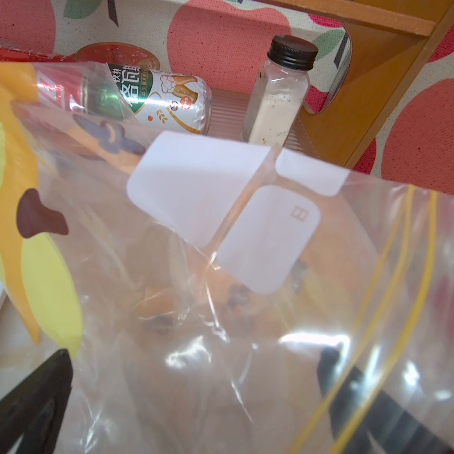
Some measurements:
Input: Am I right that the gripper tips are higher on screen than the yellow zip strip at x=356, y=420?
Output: Yes
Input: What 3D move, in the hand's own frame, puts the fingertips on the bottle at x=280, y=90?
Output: Right by 3.2 inches, up by 3.2 inches, forward by 8.0 inches
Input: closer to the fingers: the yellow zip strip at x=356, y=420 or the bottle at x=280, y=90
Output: The yellow zip strip
